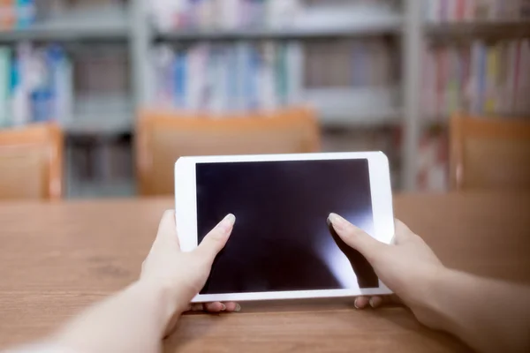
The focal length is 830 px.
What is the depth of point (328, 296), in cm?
81.0
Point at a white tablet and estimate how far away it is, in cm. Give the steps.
Position in the image: (284, 222)
Edges: (177, 219), (392, 224)
Size in the image = sqrt((392 - 177)^2 + (224 - 219)^2) = 215 px
Real size ≈ 21.8 cm
Distance from the camera = focal length * real size / size in the image = 830 * 21.8 / 215 = 84.2 cm
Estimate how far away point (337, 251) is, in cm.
82.3
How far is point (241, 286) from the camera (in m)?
0.81
